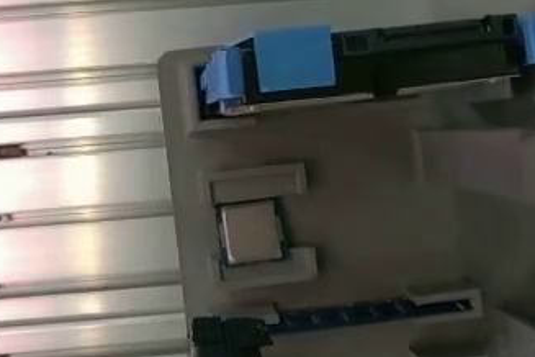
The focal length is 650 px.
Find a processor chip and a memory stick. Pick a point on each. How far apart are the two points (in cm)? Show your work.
Processor chip: at (252, 228), depth ≈ 36.0 cm
Memory stick: at (367, 311), depth ≈ 35.8 cm
Offset across the image ≈ 7.8 cm
Depth offset = 36.0 − 35.8 = 0.2 cm
Straight-line distance = √(offset across the image² + depth offset²) = √(7.8² + 0.2²) = 7.8 cm
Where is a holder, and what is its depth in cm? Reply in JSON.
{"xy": [367, 172], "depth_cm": 37.2}
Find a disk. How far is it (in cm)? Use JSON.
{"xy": [383, 48], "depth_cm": 22.6}
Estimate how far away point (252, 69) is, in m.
0.22
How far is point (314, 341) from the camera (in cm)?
36.7
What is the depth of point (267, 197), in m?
0.37
